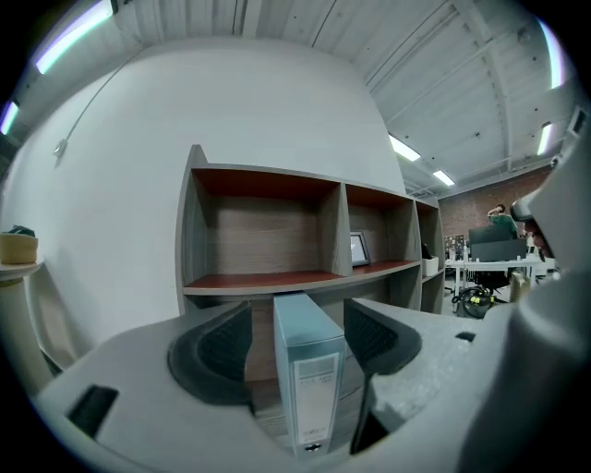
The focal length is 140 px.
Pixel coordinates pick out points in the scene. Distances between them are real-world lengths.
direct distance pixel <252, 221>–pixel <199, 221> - 0.129 m
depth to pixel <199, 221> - 0.251 m
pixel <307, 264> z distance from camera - 0.379 m
